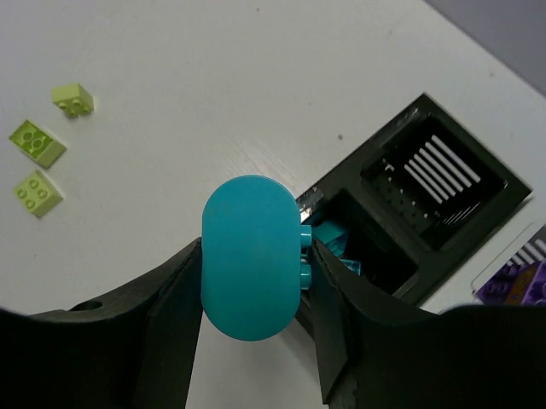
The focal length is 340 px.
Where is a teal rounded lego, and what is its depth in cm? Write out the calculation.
Position in the image: (254, 279)
Endpoints: (256, 175), (256, 340)
Size in the image = 340 - 175 = 165 px
True size ≈ 6.4 cm
Depth = focal length × true size / size in the image = 340 × 6.4 / 165 = 13.2 cm
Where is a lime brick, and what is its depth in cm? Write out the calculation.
Position in the image: (32, 141)
Endpoints: (17, 129), (56, 158)
Size in the image = √((56 - 17)² + (158 - 129)²) = 49 px
True size ≈ 5.3 cm
Depth = focal length × true size / size in the image = 340 × 5.3 / 49 = 36.8 cm
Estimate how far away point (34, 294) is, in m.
0.355
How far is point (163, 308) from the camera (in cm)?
8.4
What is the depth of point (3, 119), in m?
0.405
